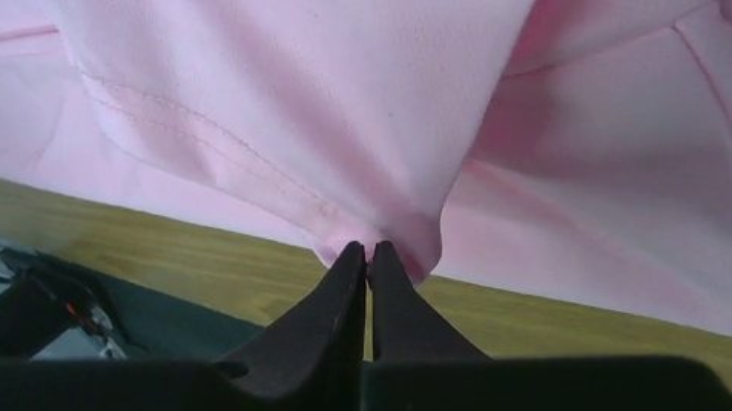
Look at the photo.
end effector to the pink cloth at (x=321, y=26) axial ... 1.7 in
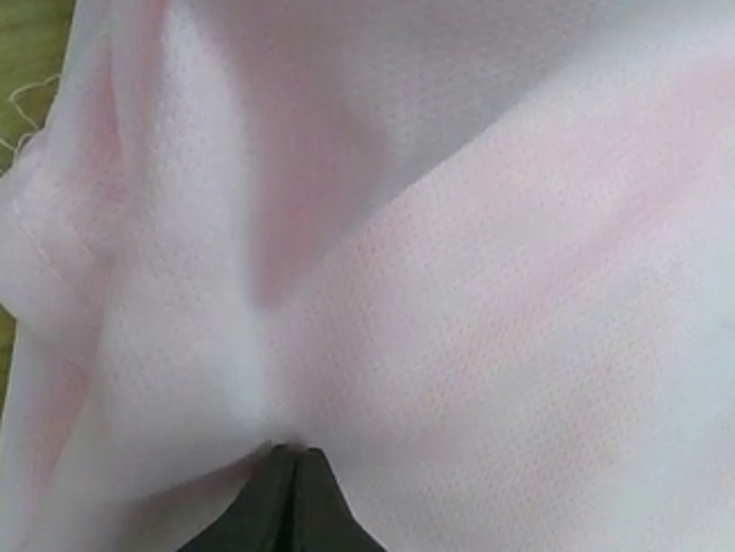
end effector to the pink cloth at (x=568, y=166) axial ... 1.4 in
